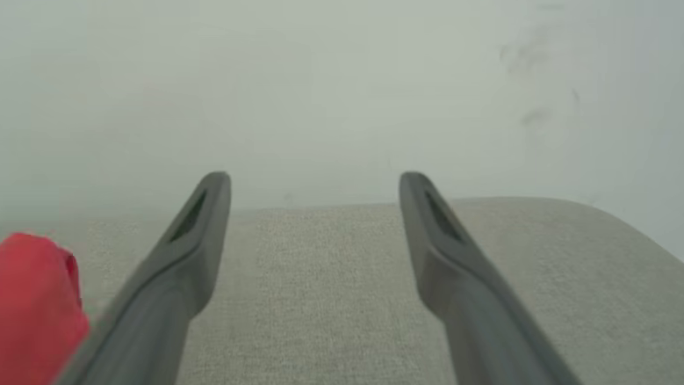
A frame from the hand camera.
What distance is the spot at pixel (226, 335) from the camera at, in m? Digits only. 0.27
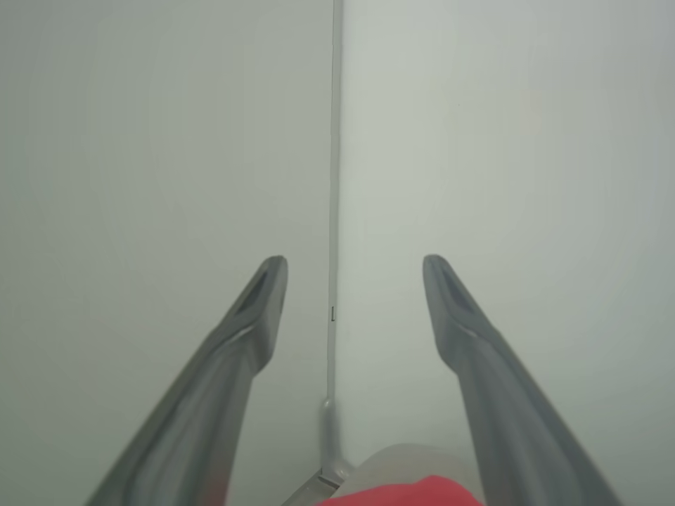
What distance is the spot at pixel (413, 267) from the camera at, in m? Digits only. 0.72
